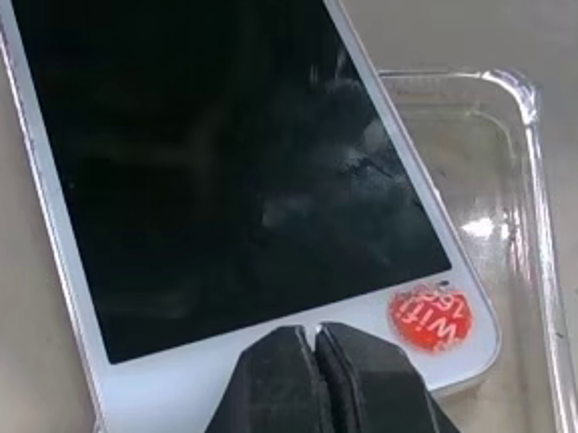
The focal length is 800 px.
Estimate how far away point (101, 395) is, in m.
0.104
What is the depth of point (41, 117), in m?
0.126
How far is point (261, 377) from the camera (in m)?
0.077
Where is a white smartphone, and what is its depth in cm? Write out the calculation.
Location: (155, 69)
Endpoints: (36, 180), (376, 77)
Apparent size = √((376 − 36)² + (180 − 77)²) = 355 px
Real size ≈ 6.0 cm
Distance = focal length × real size ÷ apparent size = 800 × 6.0 ÷ 355 = 13.5 cm
